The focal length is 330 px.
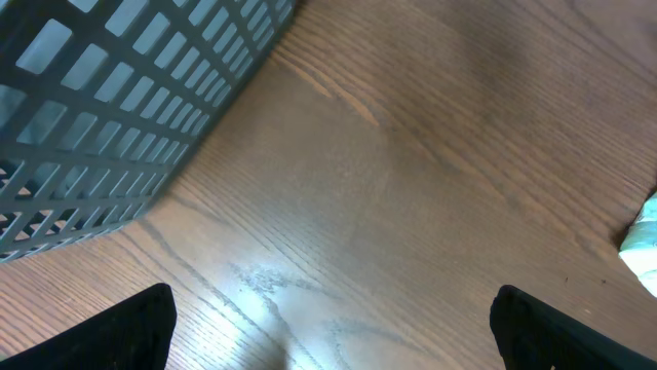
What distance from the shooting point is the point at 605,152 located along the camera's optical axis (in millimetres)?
359

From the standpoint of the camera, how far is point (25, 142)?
167 millimetres

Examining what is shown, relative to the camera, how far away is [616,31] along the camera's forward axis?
365mm

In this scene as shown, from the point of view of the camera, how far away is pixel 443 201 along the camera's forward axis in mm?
364

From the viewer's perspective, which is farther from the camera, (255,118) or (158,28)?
(255,118)

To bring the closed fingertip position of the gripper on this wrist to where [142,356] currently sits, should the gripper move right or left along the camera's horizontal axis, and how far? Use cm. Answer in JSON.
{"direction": "left", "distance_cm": 4.7}

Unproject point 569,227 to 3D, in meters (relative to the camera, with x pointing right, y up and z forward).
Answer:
(0.258, -0.045, 0.357)

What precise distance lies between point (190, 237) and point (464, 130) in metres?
0.33

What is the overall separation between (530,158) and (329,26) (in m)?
0.27

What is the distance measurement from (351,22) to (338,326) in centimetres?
34.1

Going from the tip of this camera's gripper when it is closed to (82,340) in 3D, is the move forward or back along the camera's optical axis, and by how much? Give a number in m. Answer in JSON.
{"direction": "back", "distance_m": 0.031}

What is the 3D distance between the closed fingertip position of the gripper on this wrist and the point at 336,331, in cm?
29.6

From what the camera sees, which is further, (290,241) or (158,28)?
(290,241)

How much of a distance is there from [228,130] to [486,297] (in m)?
0.34

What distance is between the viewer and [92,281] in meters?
0.38

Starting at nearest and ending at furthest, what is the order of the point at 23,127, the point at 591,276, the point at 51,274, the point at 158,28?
the point at 23,127, the point at 158,28, the point at 591,276, the point at 51,274

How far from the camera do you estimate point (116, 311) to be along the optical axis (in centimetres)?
7.5

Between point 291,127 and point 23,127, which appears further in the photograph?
point 291,127

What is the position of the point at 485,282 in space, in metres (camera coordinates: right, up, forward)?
(0.167, -0.104, 0.358)

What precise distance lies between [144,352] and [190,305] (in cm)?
32.2

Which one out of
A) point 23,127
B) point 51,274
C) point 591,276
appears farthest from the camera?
point 51,274

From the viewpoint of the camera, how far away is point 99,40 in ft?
0.54

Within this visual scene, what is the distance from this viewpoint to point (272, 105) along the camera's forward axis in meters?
0.38

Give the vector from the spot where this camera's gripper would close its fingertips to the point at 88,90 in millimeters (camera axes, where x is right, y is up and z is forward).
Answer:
(-131, 85, 84)

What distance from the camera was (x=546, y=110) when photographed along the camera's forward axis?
0.36 meters

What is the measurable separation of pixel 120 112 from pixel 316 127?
0.20 metres

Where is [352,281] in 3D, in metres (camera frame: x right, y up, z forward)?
(0.024, -0.104, 0.365)
